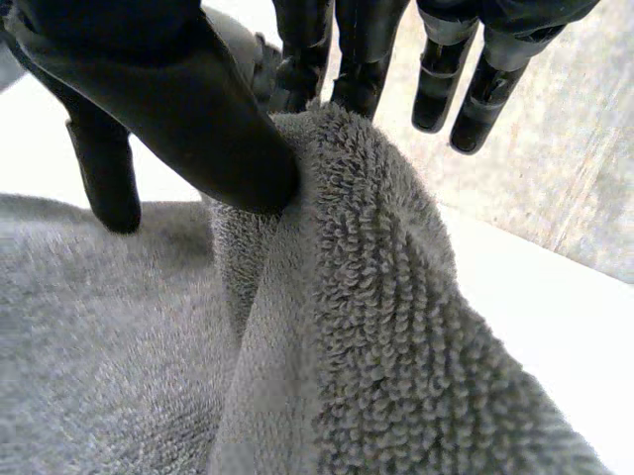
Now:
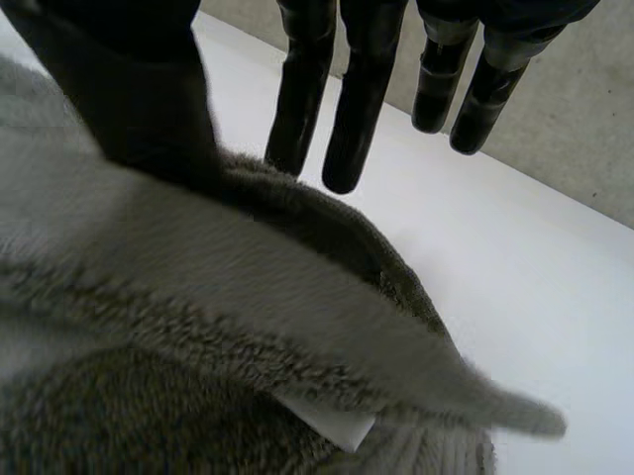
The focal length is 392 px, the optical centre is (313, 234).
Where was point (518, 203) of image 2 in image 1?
out of view
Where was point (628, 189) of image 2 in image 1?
out of view
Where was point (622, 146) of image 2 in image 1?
out of view
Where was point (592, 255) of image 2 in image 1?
out of view
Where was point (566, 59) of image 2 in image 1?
out of view
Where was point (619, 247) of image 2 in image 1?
out of view
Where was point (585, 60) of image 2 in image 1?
out of view
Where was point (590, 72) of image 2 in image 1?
out of view
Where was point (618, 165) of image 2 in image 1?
out of view
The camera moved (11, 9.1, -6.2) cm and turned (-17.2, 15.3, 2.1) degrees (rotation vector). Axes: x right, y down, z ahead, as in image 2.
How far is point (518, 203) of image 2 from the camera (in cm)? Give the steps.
Match in image 1: out of view, so can't triangulate
Estimated depth ≈ 49.3 cm
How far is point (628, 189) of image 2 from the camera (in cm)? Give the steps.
Match in image 1: out of view, so can't triangulate
Estimated depth ≈ 52.2 cm
